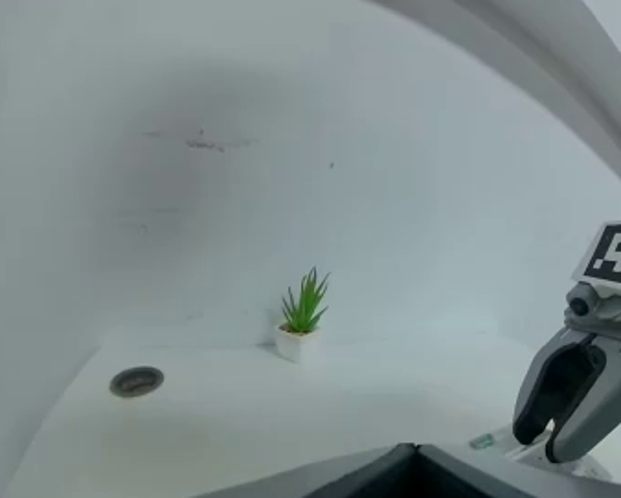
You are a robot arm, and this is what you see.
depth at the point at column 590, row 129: 52.7 cm
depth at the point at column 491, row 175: 48.5 cm
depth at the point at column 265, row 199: 42.2 cm
